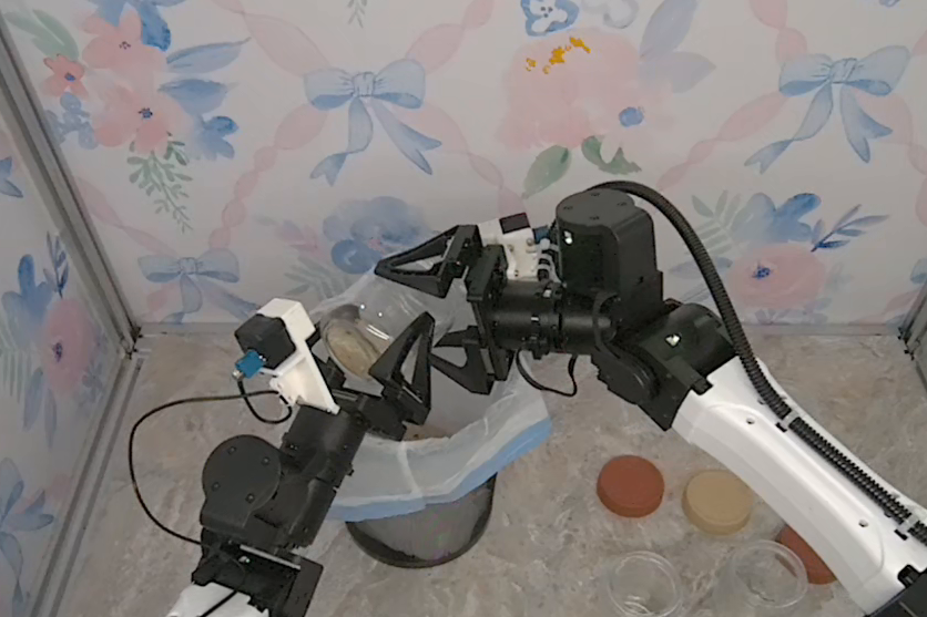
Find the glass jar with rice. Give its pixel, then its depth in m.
(638, 585), 0.959 m
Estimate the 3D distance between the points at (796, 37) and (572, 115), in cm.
26.3
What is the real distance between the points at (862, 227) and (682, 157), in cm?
28.5
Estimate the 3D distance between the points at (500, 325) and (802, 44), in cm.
57.1
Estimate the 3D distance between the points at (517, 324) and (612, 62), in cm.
46.4
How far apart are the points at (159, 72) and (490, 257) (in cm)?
55.6
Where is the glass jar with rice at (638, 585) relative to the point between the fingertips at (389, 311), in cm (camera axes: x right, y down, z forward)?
26.1, 28.4, 26.1
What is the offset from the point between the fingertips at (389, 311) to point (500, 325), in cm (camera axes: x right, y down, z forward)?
9.2, 1.6, -4.0
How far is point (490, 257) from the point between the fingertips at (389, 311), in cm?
10.2
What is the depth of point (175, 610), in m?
0.57
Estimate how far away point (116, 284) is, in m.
1.20
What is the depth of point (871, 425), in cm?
112.8
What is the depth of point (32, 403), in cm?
103.6
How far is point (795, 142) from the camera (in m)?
1.03
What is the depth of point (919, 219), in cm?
112.3
